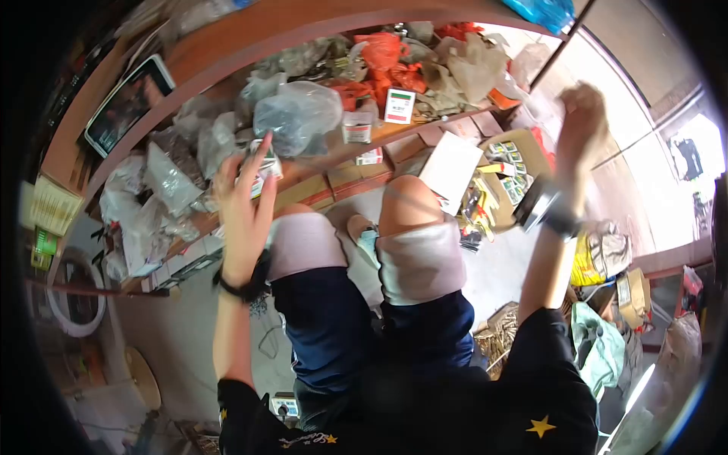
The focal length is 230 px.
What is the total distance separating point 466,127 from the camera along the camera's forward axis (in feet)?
2.733

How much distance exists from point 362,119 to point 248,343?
53.5 centimetres

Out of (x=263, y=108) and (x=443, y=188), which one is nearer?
(x=263, y=108)

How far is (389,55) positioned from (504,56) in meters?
0.381

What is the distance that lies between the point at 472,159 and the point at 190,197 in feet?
2.764

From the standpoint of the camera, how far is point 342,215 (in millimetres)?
925

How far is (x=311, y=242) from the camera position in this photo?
349 mm

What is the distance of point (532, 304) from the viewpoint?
28.1 centimetres

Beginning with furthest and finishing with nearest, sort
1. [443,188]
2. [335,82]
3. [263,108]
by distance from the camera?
[443,188] > [335,82] > [263,108]

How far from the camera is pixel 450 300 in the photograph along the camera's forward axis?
382 mm

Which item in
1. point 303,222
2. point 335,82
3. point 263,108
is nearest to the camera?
point 303,222

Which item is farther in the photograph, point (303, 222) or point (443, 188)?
point (443, 188)

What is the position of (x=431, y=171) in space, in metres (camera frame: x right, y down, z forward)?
(0.172, -0.177, 0.671)

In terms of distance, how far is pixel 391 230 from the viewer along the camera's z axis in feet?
1.279

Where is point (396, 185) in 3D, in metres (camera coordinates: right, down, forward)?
(0.038, -0.075, 0.384)

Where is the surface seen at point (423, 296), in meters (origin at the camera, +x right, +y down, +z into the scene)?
(0.083, 0.109, 0.376)

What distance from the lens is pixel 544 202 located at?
0.715ft

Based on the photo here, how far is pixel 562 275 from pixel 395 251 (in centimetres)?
26.7

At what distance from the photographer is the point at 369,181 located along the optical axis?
33.56 inches

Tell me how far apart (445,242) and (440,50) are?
23.91 inches

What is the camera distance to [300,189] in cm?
77.5

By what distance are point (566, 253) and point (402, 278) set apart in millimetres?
263

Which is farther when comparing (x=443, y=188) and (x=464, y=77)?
(x=443, y=188)
